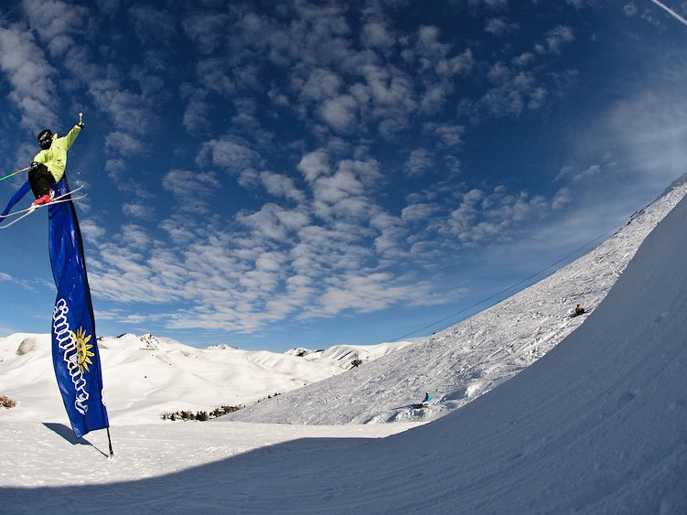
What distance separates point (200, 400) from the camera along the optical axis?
82.0ft

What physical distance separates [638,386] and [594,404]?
41 cm

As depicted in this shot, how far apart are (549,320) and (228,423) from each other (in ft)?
40.2

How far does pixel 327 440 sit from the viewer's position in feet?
25.7

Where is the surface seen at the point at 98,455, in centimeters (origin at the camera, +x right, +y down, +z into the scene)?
(-444, 361, 646)

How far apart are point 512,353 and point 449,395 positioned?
9.57ft

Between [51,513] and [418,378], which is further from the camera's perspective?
[418,378]

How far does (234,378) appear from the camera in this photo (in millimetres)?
33993

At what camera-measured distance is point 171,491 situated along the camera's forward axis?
501 cm

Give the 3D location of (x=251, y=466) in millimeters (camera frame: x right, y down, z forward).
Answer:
(-1606, 3652, 6201)

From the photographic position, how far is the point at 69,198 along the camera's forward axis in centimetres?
695

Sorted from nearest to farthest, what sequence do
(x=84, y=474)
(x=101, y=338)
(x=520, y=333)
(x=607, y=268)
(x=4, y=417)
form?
(x=84, y=474) < (x=4, y=417) < (x=520, y=333) < (x=607, y=268) < (x=101, y=338)

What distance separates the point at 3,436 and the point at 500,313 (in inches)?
732

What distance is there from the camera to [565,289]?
17.3 m

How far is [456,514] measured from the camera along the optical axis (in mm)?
2717

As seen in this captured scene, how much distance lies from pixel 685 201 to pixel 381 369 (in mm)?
15824

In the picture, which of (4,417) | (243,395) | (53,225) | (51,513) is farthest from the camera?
(243,395)

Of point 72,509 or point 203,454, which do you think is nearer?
point 72,509

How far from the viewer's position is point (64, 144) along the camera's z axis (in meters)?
6.92

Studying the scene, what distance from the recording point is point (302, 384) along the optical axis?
3269 cm

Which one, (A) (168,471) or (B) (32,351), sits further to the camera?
(B) (32,351)

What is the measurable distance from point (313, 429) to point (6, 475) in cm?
640

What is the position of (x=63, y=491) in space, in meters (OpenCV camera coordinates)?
(-3.79, 3.18, 4.81)
